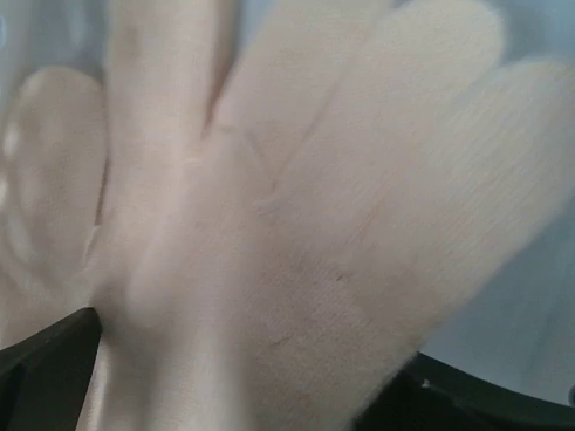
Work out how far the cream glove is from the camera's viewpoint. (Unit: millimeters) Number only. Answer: 131
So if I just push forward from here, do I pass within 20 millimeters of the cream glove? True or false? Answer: False
